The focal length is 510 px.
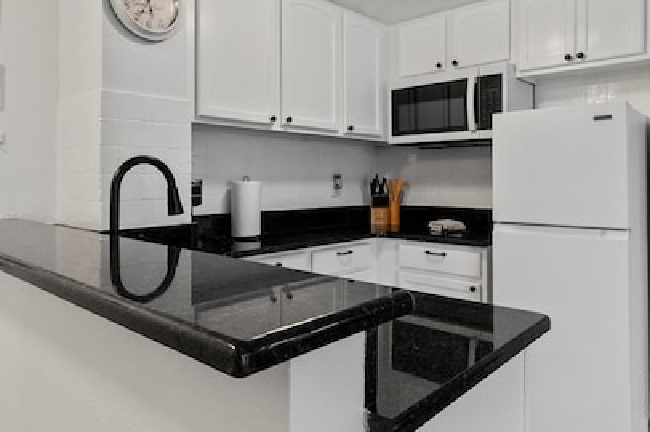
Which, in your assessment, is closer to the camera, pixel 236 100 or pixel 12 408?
pixel 12 408

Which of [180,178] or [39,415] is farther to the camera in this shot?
[180,178]

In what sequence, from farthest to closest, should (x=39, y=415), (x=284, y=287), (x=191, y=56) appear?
(x=191, y=56), (x=39, y=415), (x=284, y=287)

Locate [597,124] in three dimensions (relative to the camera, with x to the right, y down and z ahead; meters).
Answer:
(1.15, -0.39, 2.13)

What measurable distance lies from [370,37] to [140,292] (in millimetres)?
2852

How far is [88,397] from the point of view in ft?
3.36

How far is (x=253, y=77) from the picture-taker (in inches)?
99.8

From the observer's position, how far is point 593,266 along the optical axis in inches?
85.8

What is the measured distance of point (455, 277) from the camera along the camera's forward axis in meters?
2.81

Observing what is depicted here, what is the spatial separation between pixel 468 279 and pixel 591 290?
2.20 ft

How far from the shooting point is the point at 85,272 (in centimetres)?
85

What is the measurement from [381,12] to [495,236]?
158 cm

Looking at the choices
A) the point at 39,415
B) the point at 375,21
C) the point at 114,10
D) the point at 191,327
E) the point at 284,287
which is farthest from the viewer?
the point at 375,21

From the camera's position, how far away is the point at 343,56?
3023 millimetres

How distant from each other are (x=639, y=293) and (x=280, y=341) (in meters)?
2.28

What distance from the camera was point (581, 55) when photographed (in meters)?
2.55

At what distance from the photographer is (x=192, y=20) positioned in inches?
88.7

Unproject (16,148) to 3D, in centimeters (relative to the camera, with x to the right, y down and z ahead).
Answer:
(-123, -27, 200)

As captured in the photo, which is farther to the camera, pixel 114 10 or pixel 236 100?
pixel 236 100

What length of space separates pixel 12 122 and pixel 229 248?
1068mm

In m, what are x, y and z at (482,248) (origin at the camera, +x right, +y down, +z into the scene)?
(0.83, 0.17, 2.70)

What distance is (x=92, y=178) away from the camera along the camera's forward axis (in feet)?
6.34

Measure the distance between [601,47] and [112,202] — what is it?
2.37 meters
